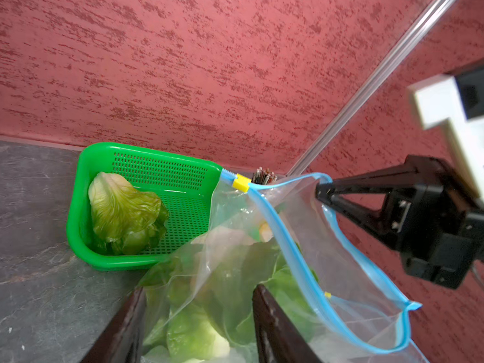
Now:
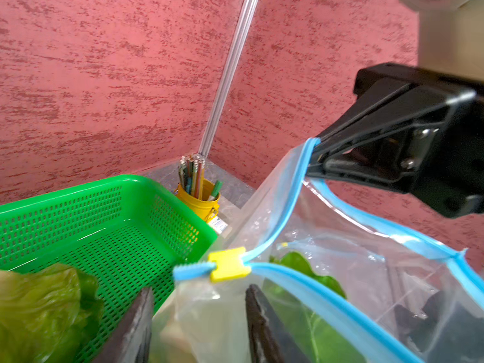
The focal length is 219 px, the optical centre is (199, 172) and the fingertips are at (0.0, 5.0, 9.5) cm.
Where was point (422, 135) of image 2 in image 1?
[400, 204]
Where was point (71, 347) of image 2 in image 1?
[141, 243]
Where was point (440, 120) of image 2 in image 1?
[411, 198]
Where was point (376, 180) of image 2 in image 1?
[369, 227]
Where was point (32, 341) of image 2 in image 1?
[129, 221]
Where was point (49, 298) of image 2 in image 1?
[143, 207]
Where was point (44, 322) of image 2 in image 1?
[137, 216]
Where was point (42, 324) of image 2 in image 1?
[136, 217]
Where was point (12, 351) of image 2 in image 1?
[120, 220]
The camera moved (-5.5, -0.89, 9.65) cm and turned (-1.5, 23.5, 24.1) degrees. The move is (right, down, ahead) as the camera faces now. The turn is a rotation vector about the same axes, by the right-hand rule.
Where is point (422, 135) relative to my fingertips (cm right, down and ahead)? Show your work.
In image 1: (400, 204)
Lens distortion: small
Corrected for the turn = (400, 204) rotated by (1.5, -23.5, -24.1) degrees = (272, 142)
Parallax in x = 272 - 422 = -150 px
Pixels from centre = 272 - 199 = 73 px
Depth = (focal length * move right - pixels from centre * move ahead) / parallax = (219 * (-5.5) - 73 * 9.65) / (-150) = (-1204.5 - 704.45) / (-150) = -1908.95 / (-150) = 12.7 cm
Right of the camera = (x - centre x) * depth / focal length = (422 - 199) * 12.7 / 219 = 12.9 cm
Down from the camera = (y - centre y) * depth / focal length = (135 - 172) * 12.7 / 219 = -2.1 cm
From the fingertips = (right, down, depth) - fingertips = (12.9, -2.1, 12.7) - (0.0, 5.0, 9.5) = (12.9, -7.1, 3.2) cm
Between the fingers? no
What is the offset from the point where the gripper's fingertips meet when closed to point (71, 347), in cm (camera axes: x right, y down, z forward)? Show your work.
In image 1: (141, 243)
Lens distortion: small
Corrected for the turn = (141, 243) rotated by (1.5, -23.5, -24.1) degrees = (74, 291)
Parallax in y = 291 - 347 = -56 px
Pixels from centre = 291 - 172 = 119 px
Depth = (focal length * move down - pixels from centre * move ahead) / parallax = (219 * (-0.89) - 119 * 9.65) / (-56) = (-194.91 - 1148.35) / (-56) = -1343.26 / (-56) = 24.0 cm
Right of the camera: about -14.2 cm
Down from the camera: about 18.1 cm
From the fingertips = (right, down, depth) - fingertips = (-14.2, 18.1, 24.0) - (0.0, 5.0, 9.5) = (-14.2, 13.1, 14.5) cm
Between the fingers? no
